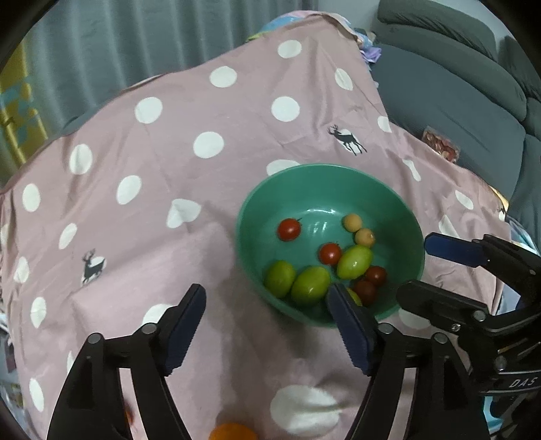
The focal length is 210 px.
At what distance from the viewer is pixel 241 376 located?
18.1cm

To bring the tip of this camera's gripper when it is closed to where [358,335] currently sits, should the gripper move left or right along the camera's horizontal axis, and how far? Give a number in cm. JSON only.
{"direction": "right", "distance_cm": 3.7}

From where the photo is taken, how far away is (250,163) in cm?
40.2

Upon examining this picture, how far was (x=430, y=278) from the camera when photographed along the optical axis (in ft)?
0.755

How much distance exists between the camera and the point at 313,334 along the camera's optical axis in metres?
0.204

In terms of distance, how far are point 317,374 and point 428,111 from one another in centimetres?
70.6

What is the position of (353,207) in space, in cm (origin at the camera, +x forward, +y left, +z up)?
(28.9, -12.6, 3.4)

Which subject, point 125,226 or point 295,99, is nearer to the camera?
point 125,226

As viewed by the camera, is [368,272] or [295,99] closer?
[368,272]

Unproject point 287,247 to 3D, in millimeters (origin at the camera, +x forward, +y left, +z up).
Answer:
(278, -25, -21)

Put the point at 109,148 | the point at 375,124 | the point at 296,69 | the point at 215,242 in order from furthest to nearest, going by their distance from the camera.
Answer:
1. the point at 375,124
2. the point at 296,69
3. the point at 109,148
4. the point at 215,242

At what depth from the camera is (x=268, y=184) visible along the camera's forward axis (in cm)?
25.2

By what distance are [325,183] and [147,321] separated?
1.004 feet

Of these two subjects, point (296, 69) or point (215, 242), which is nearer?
point (215, 242)

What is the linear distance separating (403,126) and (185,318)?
2.274 ft

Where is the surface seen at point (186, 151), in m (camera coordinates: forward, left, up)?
(0.414, 0.184, 0.177)

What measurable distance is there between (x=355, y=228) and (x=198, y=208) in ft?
0.804

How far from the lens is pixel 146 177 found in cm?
38.0

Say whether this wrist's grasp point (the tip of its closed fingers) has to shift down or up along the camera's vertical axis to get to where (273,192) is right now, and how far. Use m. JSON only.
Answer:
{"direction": "up", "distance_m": 0.085}

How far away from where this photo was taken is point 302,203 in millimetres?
296

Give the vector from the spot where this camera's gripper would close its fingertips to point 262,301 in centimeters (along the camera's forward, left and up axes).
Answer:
(7.6, 0.6, -3.8)

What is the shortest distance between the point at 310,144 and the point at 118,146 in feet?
1.467

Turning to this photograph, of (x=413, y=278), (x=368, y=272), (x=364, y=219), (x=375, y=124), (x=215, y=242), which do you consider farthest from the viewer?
(x=375, y=124)

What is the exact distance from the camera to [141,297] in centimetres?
23.3

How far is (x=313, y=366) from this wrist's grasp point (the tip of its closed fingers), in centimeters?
10.9

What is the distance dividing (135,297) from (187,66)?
35.88 inches

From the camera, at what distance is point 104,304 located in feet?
0.711
